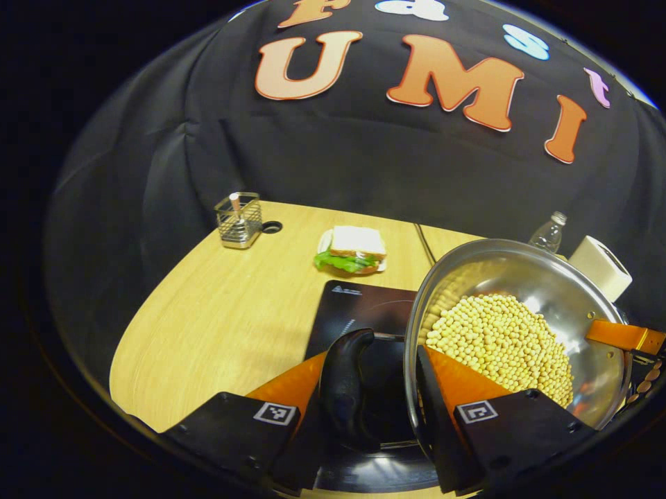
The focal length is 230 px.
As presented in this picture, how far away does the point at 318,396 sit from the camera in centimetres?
8.4

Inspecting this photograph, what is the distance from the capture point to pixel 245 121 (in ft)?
1.92

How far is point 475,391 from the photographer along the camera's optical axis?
0.07 m

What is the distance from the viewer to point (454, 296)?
19.7cm

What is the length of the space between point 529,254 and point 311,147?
0.64 metres

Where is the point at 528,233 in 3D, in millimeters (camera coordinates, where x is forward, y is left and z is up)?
(522, -642, 66)

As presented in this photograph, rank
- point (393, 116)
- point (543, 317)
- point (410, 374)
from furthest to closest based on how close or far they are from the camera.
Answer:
point (393, 116), point (543, 317), point (410, 374)

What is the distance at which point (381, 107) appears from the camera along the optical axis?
475 millimetres

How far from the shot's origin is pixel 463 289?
7.90 inches

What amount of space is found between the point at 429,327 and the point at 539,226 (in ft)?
2.24

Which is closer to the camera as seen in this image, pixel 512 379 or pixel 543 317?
pixel 512 379

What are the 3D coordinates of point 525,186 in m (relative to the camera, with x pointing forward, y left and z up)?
(0.431, -0.537, 0.213)

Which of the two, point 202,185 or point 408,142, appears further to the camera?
point 202,185

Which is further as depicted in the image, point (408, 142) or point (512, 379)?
point (408, 142)

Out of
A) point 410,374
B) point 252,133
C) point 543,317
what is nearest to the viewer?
point 410,374

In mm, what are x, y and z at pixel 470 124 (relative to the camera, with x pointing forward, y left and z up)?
(401, -333, 374)

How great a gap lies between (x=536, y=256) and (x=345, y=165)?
58.0 cm

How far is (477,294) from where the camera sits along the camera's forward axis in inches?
8.07

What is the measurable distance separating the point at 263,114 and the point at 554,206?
0.99m

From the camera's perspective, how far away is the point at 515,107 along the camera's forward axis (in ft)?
0.95

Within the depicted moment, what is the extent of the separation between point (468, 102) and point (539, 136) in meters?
0.22

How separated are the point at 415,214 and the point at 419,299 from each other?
1.956 feet

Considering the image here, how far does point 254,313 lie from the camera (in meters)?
0.35
